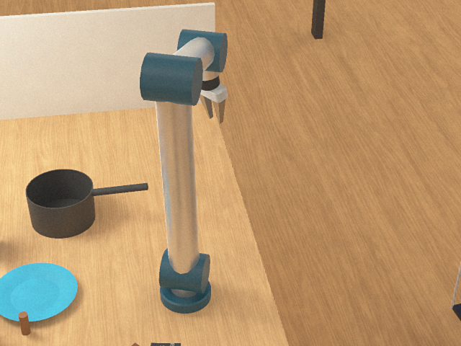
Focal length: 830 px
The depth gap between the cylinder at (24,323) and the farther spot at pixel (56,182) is 0.5 m.
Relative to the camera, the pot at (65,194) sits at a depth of 2.6 m.
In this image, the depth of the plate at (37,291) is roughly 2.3 m.
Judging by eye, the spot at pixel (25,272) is 2.3 m from the camera.
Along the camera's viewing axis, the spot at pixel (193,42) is 2.1 m out.
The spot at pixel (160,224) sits 2.5 m from the camera.
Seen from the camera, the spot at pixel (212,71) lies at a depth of 2.2 m.
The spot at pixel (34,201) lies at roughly 2.6 m from the camera.
